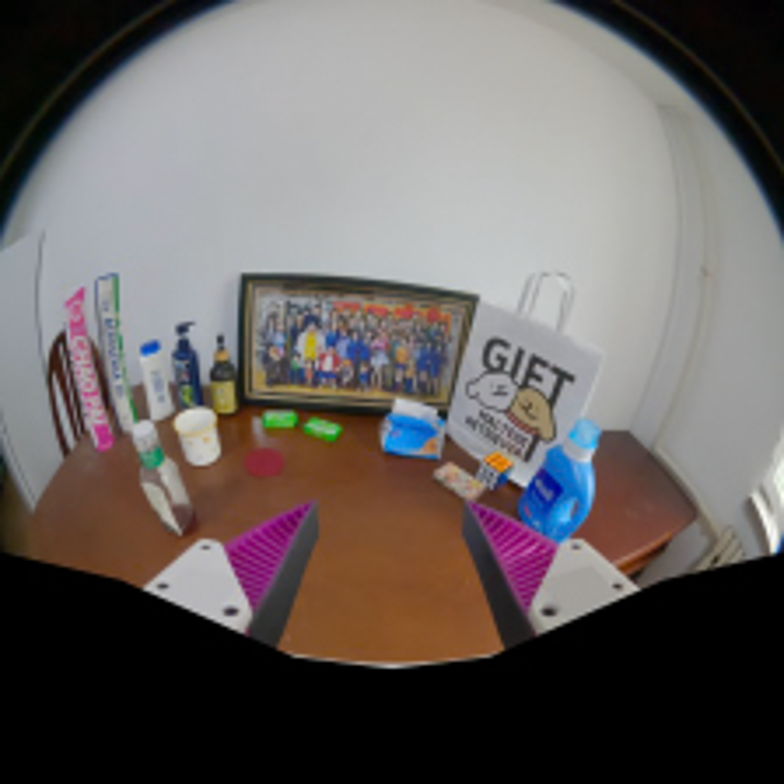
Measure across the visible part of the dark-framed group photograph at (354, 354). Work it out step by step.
Actual size: about 32.0 cm
Edge pixels: (351, 406), (359, 280)
Size in pixels = sqrt((359 - 351)^2 + (406 - 280)^2) = 126 px
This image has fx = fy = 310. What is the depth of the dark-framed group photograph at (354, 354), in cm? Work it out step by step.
Distance from the camera = focal length * actual size / size in pixels = 310 * 32.0 / 126 = 78.7 cm
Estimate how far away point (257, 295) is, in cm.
67.2
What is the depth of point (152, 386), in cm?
56.5
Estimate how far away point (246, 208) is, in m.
0.607
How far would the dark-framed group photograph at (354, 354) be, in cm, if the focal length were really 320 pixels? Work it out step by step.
Distance from the camera = focal length * actual size / size in pixels = 320 * 32.0 / 126 = 81.3 cm
